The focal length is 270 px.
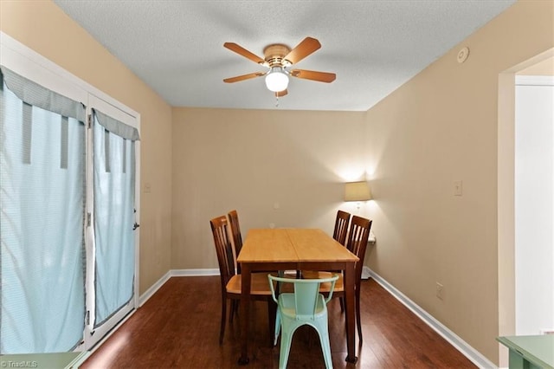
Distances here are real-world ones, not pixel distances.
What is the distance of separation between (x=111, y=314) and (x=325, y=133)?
3491 mm

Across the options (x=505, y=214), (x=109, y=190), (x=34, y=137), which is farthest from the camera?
(x=109, y=190)

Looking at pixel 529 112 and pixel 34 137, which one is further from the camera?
pixel 529 112

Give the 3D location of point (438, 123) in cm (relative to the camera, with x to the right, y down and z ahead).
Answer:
(149, -56, 249)

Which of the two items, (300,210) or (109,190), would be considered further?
(300,210)

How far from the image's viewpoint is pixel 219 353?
210cm

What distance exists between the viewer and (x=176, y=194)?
13.2 feet

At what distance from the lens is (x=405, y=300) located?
9.87 ft

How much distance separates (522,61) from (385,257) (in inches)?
99.9

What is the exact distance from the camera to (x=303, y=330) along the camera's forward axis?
8.05 ft

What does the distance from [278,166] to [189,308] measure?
7.41 feet

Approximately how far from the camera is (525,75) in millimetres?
1957

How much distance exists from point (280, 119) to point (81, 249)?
9.95 ft

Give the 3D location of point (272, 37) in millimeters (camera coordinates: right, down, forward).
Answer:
(-38, -1167, 2150)

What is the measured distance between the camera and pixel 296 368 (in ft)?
6.32

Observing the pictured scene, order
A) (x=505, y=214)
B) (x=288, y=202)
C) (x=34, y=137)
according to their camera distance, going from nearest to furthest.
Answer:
(x=34, y=137)
(x=505, y=214)
(x=288, y=202)

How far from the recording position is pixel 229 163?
4094 mm

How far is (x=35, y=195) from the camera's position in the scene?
62.5 inches

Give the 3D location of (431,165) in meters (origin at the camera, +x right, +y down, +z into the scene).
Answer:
(1.48, -0.18, 2.60)

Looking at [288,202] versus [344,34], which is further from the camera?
[288,202]

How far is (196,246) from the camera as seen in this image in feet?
13.2

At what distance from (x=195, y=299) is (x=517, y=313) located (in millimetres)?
2966

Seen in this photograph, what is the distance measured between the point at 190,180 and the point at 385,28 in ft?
10.2
